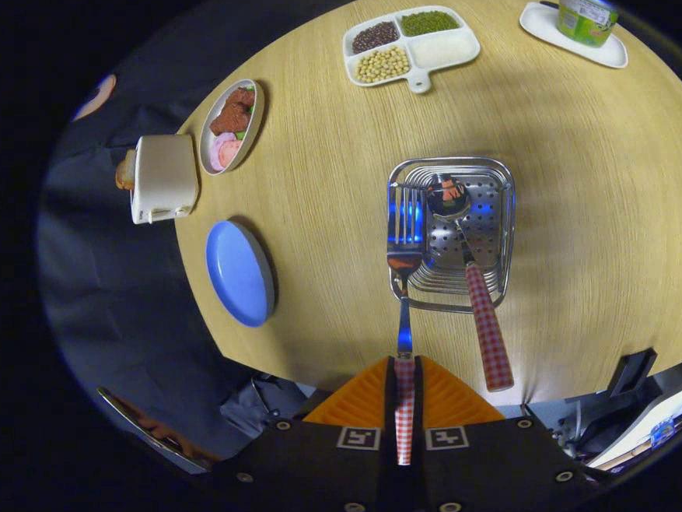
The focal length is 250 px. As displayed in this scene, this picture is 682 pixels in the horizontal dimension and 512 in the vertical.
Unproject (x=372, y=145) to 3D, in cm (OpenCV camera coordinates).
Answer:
(2.8, -13.8, 25.4)

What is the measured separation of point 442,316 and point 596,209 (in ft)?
0.690

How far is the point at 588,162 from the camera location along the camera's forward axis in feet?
0.437

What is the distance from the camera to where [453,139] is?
8.08 inches

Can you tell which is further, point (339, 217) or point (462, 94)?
point (339, 217)

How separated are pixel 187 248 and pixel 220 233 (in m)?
0.274

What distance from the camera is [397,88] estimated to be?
0.721 ft

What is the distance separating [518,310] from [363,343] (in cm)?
20.6

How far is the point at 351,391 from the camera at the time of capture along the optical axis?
10.2 centimetres

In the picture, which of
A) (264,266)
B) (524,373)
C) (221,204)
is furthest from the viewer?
(221,204)

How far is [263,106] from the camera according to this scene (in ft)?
1.065

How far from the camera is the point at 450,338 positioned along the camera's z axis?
258mm

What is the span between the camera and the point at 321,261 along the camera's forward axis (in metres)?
0.330

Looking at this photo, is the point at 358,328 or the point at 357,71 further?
the point at 358,328

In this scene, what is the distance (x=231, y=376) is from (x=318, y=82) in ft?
3.709

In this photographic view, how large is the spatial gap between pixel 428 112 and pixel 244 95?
1.048 ft

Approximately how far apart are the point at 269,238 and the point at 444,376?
0.333m

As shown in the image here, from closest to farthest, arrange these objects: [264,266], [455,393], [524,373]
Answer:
[455,393] → [524,373] → [264,266]

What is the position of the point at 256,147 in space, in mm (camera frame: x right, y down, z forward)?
(-147, -194, 361)

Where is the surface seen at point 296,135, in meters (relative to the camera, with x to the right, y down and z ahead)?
(-0.070, -0.184, 0.310)

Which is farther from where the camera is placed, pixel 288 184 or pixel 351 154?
pixel 288 184

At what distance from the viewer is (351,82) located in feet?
0.816

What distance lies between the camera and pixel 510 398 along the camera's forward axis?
0.764 ft
